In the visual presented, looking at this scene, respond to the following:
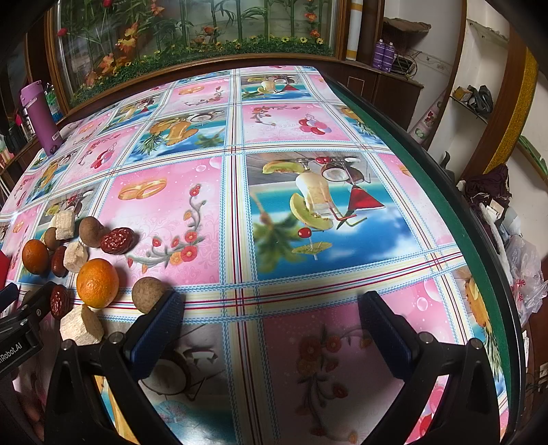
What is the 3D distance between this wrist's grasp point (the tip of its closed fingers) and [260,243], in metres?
0.030

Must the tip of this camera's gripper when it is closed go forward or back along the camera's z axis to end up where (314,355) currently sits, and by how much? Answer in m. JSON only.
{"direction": "back", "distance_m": 0.035}

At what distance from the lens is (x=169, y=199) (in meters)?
0.160

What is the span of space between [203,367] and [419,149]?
30.8cm

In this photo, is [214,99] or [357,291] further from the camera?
[214,99]

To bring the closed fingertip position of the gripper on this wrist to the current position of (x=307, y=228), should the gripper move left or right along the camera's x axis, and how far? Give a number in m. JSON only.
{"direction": "right", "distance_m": 0.023}

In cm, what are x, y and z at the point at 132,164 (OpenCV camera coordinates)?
(-15.7, -7.5, 19.2)

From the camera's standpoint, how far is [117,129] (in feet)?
0.879

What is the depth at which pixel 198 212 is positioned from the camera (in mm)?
152

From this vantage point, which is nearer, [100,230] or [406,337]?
[406,337]

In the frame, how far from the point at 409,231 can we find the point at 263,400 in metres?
0.155

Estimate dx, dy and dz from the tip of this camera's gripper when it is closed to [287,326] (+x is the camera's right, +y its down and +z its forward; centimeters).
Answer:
(0.7, 1.4, -2.5)

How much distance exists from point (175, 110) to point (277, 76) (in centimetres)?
21.9

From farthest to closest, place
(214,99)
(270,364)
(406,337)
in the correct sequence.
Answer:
(214,99), (270,364), (406,337)

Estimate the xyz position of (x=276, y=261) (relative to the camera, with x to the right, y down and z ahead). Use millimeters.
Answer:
(3, 18, 128)

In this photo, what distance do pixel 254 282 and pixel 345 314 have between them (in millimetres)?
56

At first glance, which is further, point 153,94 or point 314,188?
point 153,94

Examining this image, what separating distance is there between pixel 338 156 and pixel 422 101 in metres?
1.472

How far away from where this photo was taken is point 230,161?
0.616 ft

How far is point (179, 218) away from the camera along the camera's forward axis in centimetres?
14.8

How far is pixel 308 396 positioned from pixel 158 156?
0.247m

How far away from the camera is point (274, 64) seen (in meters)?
0.891

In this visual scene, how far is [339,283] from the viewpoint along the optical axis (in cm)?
11.9

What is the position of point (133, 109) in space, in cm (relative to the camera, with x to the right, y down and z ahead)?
(-29.1, -25.9, 32.0)

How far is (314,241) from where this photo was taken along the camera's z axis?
5.39 inches

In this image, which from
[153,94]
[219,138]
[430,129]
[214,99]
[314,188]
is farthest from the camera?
[430,129]

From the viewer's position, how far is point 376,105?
1.022 m
